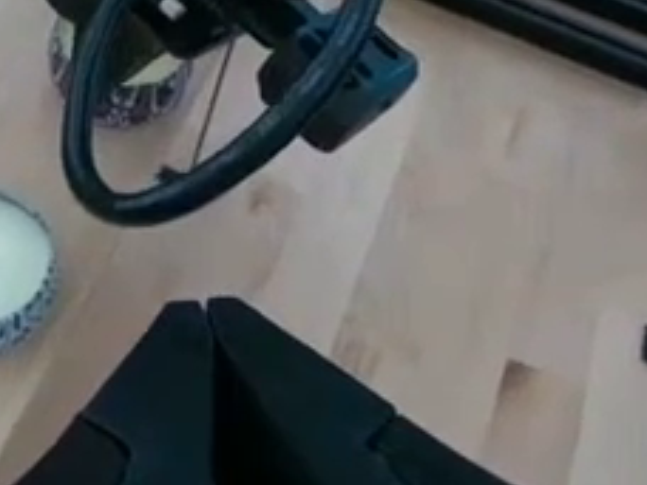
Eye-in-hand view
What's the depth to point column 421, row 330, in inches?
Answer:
The depth is 22.4 inches.
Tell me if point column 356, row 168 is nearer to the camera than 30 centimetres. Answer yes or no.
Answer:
No.
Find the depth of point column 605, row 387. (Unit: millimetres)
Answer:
590 millimetres, roughly.
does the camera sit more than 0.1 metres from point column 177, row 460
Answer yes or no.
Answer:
No.
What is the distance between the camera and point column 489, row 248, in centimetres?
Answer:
61.5 centimetres.
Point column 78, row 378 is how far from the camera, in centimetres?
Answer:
The depth is 48.8 centimetres.
